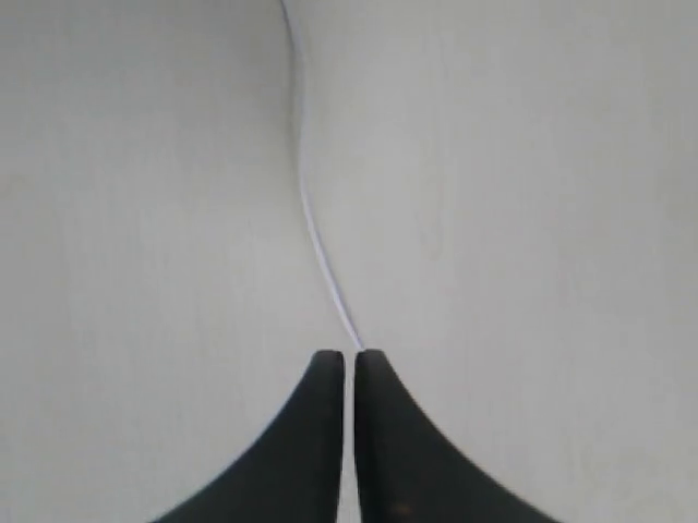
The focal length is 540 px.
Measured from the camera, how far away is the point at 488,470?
197 millimetres

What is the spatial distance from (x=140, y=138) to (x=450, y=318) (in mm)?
118

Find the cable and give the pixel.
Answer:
(311,218)

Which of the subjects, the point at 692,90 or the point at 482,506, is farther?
the point at 692,90

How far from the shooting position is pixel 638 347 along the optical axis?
224 mm

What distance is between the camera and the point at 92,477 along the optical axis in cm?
15.0

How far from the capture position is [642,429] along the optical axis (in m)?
0.224

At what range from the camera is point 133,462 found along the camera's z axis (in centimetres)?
15.3

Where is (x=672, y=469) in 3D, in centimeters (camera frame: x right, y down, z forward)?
(13.8, 9.7, 23.0)

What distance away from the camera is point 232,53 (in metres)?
0.164

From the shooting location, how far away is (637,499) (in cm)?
22.3

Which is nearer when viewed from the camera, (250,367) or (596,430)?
(250,367)

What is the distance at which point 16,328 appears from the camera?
0.143 m

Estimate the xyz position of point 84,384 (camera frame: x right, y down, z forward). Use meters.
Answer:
(-0.072, 0.039, 0.149)

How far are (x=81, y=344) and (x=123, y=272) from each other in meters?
0.022

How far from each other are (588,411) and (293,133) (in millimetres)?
157

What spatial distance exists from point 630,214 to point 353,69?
0.429 ft

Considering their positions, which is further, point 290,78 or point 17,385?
point 290,78
